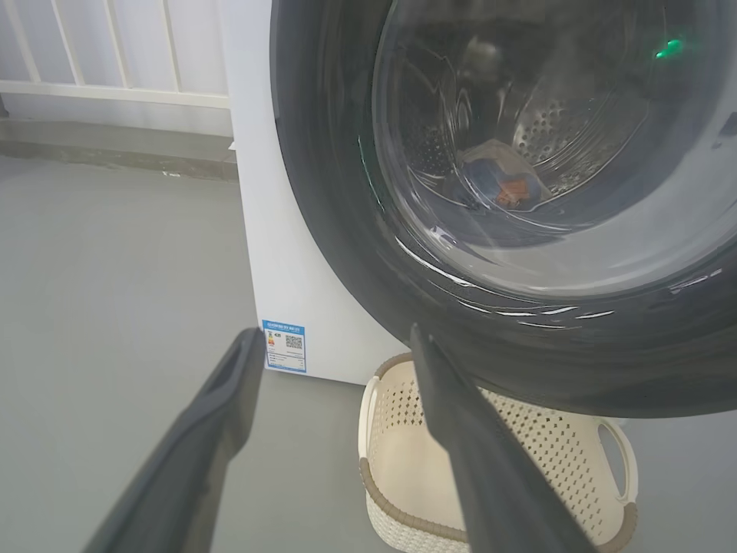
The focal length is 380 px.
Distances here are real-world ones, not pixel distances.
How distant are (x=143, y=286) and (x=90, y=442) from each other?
387 mm

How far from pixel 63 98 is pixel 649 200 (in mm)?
1748

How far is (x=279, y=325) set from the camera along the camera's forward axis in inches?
22.07

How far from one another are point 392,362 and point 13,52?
1.65 m

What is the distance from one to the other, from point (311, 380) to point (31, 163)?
1.51 meters

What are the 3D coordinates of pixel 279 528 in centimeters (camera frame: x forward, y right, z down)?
(44.2, -10.9, 31.6)

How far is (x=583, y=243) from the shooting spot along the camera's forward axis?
0.45 m

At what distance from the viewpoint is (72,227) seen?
0.99 meters

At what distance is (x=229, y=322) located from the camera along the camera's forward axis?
741 mm

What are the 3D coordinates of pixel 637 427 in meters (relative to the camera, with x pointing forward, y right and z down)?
(0.619, 0.450, 0.253)

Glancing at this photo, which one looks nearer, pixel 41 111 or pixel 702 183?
pixel 702 183

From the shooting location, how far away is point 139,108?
4.258ft

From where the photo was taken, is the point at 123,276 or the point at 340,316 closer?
the point at 340,316

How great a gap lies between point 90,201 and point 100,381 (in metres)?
0.79

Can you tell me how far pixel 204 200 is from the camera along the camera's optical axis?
3.834 ft

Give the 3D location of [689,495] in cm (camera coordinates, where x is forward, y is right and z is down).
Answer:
(52.4, 46.8, 31.8)

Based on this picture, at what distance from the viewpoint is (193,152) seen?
1.24m

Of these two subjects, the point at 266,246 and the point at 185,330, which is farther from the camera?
the point at 185,330

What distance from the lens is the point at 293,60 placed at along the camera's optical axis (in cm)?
32.7

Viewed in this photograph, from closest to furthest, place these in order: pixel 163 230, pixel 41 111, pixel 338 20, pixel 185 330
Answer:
pixel 338 20 < pixel 185 330 < pixel 163 230 < pixel 41 111

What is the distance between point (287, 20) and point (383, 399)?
44.7 cm

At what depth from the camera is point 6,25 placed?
1.12 metres

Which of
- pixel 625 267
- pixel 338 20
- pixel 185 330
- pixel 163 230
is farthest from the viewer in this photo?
pixel 163 230
